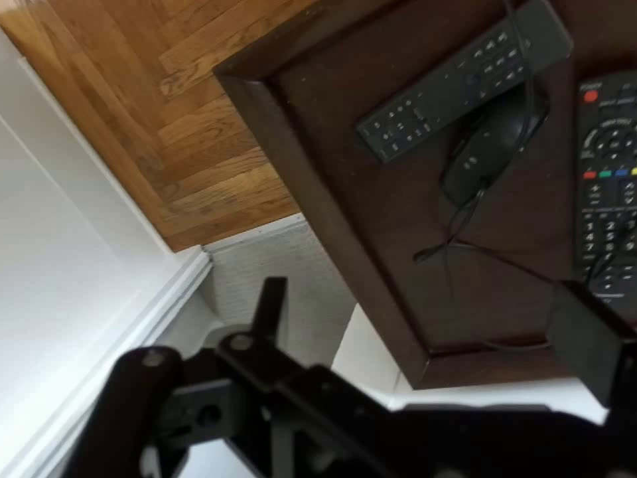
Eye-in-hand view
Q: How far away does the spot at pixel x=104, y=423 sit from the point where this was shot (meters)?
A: Looks like 0.088 m.
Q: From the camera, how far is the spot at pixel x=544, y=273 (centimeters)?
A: That's 46.7 cm.
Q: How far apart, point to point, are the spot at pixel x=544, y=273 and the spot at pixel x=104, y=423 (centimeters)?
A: Close to 45.8 cm.
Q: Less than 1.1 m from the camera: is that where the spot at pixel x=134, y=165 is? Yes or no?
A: No
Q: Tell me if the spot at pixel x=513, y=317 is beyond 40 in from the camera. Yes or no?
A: No
